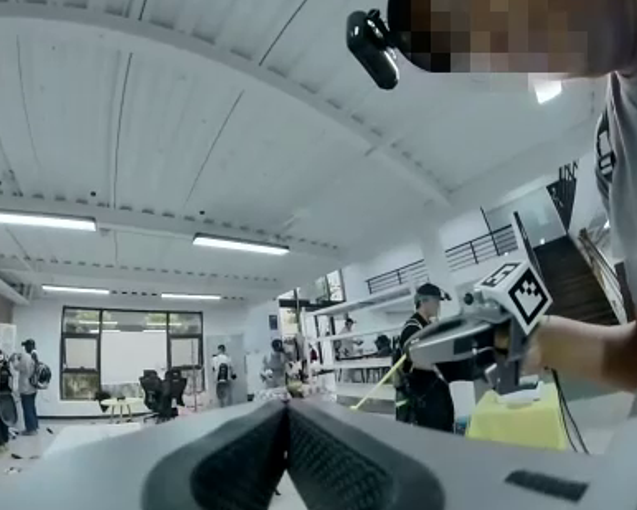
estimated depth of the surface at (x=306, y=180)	2523 mm
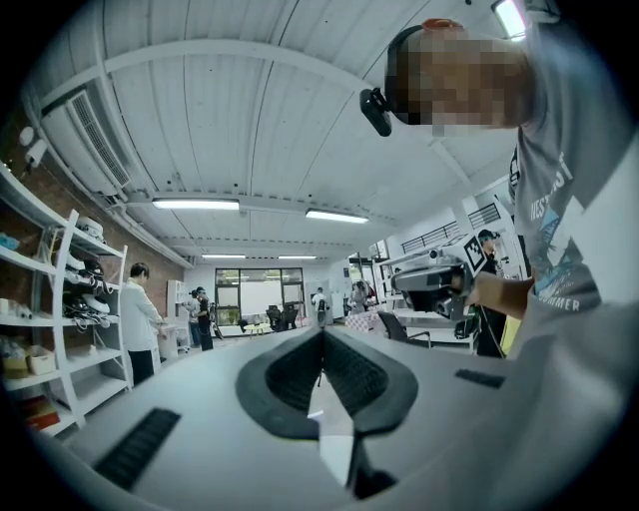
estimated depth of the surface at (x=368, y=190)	2422 mm
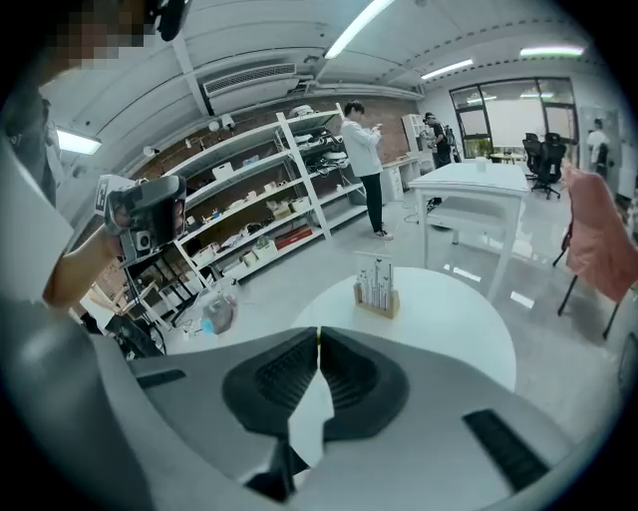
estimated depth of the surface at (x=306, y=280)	1709 mm
